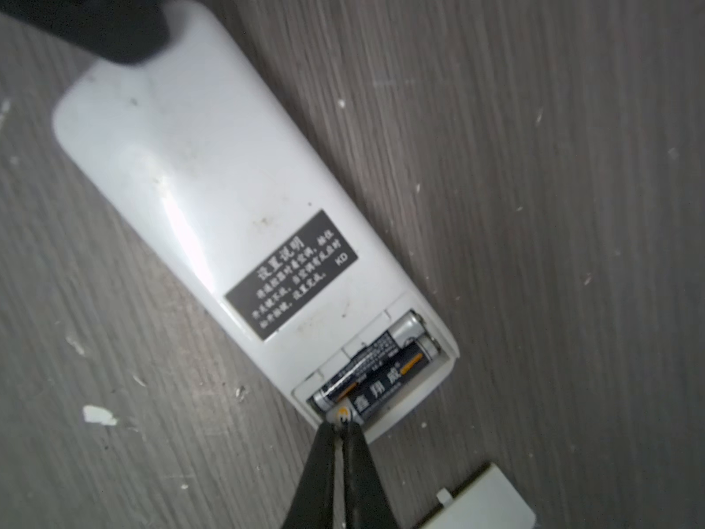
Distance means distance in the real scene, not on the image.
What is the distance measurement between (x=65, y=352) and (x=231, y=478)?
0.071 m

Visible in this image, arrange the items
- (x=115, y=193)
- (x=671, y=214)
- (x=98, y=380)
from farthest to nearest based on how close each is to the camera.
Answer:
1. (x=671, y=214)
2. (x=98, y=380)
3. (x=115, y=193)

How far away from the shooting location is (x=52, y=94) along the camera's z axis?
87 mm

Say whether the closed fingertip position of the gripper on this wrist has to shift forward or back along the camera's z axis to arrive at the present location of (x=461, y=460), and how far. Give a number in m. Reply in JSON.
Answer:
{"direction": "forward", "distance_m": 0.028}

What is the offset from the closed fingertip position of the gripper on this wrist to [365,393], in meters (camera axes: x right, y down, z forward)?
(0.008, -0.012, 0.003)

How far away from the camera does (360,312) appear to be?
0.305ft

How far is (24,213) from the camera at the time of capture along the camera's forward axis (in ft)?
0.293

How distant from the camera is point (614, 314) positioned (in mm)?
123

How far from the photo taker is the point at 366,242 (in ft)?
0.301

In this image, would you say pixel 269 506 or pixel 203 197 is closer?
pixel 203 197

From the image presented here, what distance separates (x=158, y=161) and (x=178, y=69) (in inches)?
0.89

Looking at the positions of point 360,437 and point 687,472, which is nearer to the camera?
point 360,437

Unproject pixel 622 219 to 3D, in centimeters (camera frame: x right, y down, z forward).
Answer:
(10.4, -1.6, 11.8)

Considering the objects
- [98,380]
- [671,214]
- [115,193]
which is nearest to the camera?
[115,193]

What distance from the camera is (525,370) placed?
12.0cm

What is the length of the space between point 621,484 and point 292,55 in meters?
0.211

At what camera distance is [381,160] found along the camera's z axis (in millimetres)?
102

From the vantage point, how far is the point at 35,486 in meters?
0.100

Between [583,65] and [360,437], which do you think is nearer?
[360,437]

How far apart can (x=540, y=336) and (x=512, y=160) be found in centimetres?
6.5

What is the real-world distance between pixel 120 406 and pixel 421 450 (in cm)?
11.2

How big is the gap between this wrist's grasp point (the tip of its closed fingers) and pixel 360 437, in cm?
1.1

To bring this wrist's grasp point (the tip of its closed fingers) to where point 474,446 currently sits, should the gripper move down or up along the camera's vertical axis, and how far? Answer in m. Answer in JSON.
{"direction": "down", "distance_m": 0.018}

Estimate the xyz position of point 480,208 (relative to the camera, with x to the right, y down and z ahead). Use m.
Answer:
(0.046, -0.019, 0.109)

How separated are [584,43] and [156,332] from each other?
17.5 cm

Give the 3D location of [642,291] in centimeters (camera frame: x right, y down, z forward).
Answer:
(11.7, 1.0, 12.3)

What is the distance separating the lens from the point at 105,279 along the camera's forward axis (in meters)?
0.095
